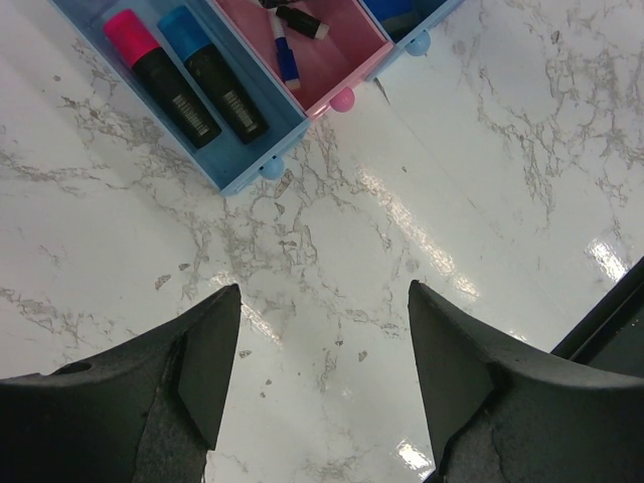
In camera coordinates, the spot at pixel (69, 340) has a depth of 12.4 inches.
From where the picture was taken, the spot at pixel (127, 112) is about 12.0 inches away.
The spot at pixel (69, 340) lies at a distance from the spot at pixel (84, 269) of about 2.3 inches.
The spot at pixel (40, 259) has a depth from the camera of 12.0 inches.
